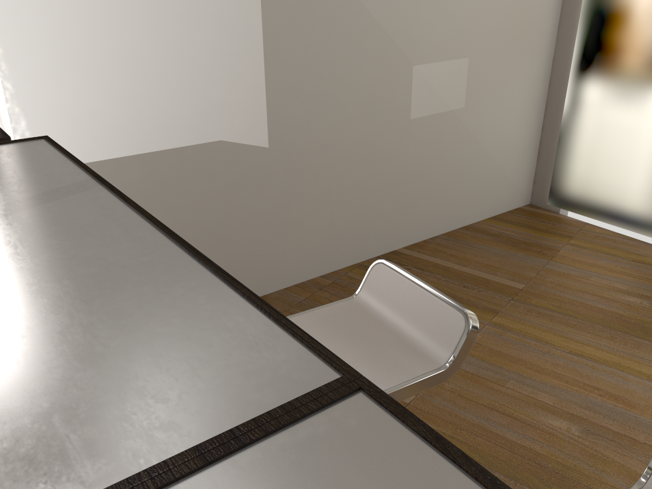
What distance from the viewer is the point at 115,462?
0.59 m

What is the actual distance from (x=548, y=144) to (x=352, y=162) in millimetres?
1777

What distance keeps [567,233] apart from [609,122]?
763 millimetres

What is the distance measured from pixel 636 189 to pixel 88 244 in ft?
12.1

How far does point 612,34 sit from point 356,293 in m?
2.99

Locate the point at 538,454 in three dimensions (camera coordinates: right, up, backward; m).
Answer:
(0.77, -0.76, -2.13)

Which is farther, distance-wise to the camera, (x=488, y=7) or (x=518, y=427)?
(x=488, y=7)

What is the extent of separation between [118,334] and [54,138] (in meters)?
1.75

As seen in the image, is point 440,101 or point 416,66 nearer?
point 416,66

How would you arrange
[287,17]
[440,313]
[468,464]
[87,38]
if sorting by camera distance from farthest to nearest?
[287,17] > [87,38] > [440,313] > [468,464]

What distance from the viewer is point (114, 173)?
246 cm

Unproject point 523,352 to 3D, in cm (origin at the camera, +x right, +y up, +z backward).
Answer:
(91, -50, -271)

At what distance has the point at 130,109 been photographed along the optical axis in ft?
7.92

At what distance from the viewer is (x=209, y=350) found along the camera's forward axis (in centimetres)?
76

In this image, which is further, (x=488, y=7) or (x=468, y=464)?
(x=488, y=7)

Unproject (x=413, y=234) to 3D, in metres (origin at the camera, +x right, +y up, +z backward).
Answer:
(0.56, 0.07, -3.77)

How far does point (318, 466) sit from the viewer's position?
0.58 metres

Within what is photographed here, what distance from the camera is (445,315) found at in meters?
1.43

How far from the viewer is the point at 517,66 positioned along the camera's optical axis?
12.6ft

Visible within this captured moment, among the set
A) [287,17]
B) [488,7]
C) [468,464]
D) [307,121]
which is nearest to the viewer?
[468,464]

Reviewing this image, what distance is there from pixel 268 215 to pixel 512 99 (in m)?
1.97

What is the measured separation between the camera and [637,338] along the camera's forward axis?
9.24 ft

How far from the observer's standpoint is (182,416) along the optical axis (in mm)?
648
